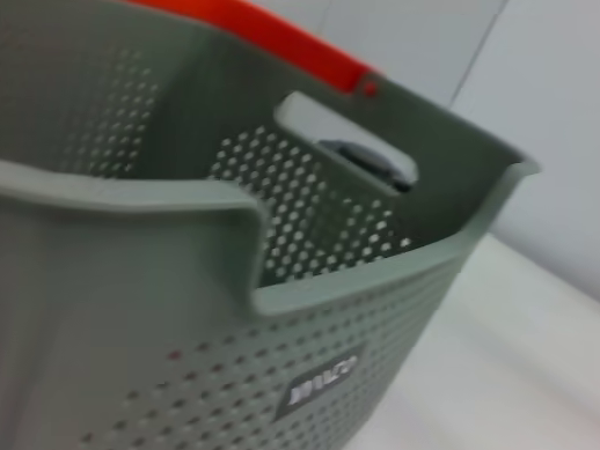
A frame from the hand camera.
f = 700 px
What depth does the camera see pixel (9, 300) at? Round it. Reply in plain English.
The depth of pixel (9, 300) is 14 centimetres.
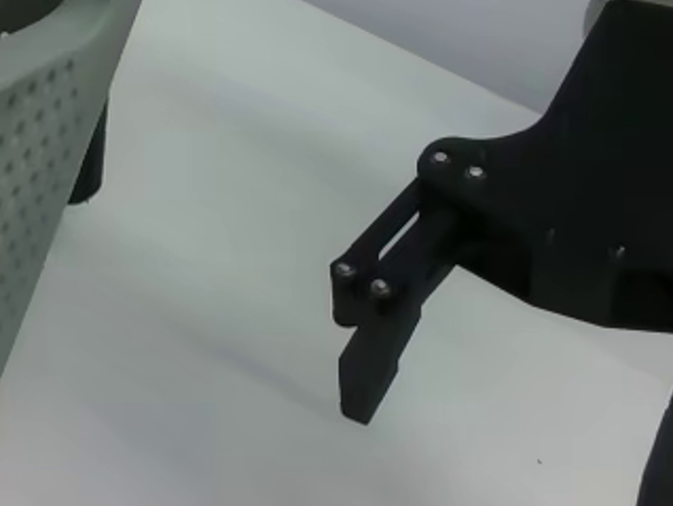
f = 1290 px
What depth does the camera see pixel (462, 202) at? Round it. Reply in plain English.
The depth of pixel (462, 202) is 35 centimetres.
